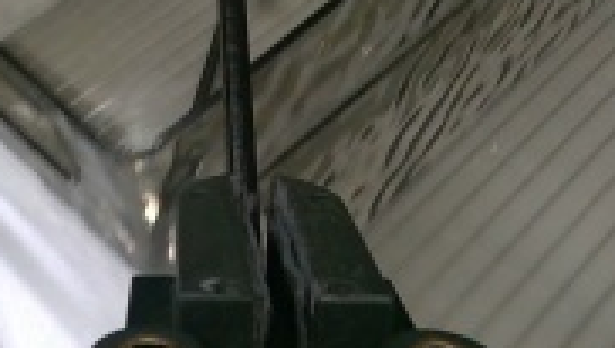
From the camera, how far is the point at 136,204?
196 mm

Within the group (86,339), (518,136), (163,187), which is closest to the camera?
(163,187)

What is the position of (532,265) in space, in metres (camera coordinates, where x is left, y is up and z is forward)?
(-0.070, -0.029, 0.250)

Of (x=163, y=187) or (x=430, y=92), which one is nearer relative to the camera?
(x=163, y=187)

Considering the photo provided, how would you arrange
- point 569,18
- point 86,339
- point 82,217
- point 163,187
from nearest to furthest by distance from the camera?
point 163,187
point 86,339
point 82,217
point 569,18

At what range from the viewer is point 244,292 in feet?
0.24

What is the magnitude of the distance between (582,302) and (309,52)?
0.11 metres

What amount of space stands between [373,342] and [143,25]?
267mm

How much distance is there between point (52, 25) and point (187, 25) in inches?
2.45

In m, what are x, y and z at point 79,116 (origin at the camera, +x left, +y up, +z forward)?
(0.060, 0.015, 0.186)

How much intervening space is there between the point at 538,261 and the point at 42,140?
0.539ft

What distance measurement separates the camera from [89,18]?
1.047ft

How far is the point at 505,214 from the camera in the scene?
0.854ft

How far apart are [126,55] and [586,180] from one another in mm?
181

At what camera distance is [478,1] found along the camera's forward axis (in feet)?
0.74

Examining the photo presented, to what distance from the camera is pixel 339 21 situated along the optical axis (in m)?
0.22

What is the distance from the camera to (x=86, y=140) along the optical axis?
188 millimetres

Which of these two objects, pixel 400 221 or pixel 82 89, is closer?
pixel 400 221

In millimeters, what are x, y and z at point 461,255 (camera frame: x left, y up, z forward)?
(-48, -26, 251)

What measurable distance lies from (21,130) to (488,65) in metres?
0.16

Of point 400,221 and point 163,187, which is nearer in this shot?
point 163,187

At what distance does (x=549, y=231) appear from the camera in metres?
0.26

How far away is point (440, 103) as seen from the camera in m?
0.25
